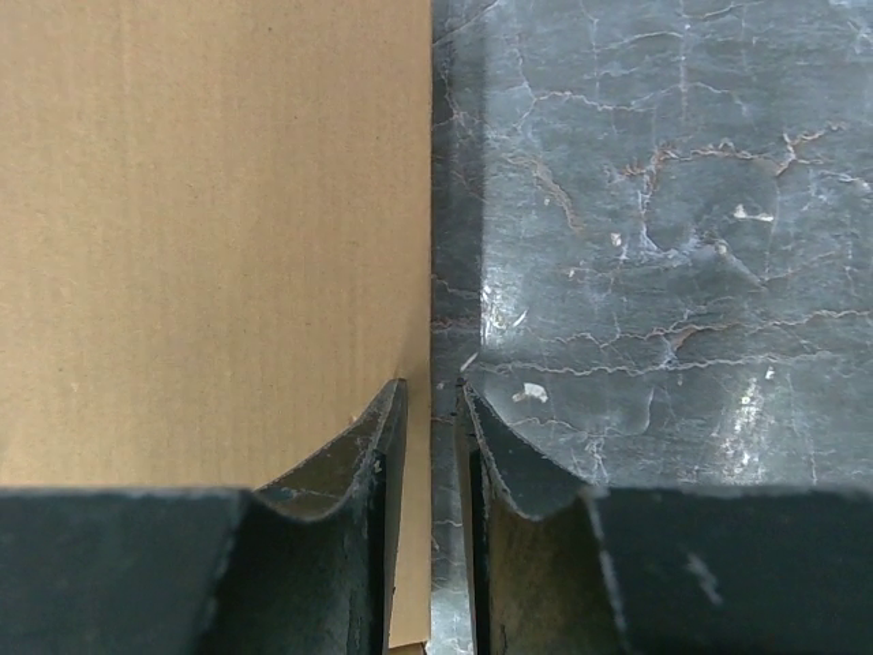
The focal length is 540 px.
how far ahead of the gripper tips is the brown cardboard box at (216, 167) along its axis
Measure in centimetres. Answer: 5.8
So if I just push forward from here, do I pass within 4 centimeters of the brown cardboard box at (216, 167)? Return a boolean. Answer: False
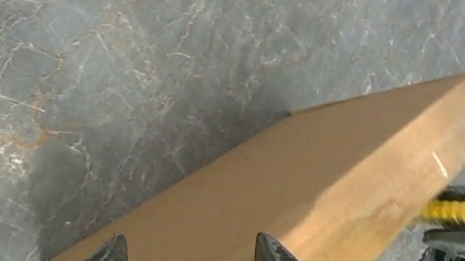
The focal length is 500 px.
how far ahead of the gripper tips is the box at (336, 178) along its axis
Measure in centimetres. Answer: 4.0
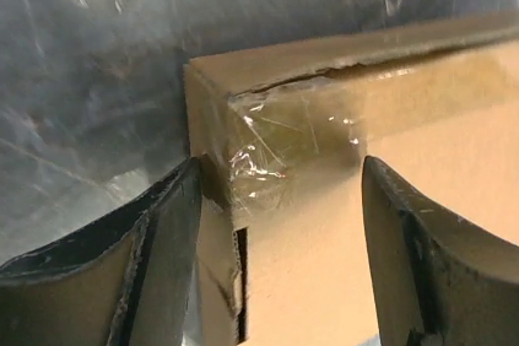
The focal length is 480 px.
how far ahead of the gripper tips is the box at (475, 107) along its axis
Measure in centimetres. Answer: 3.2
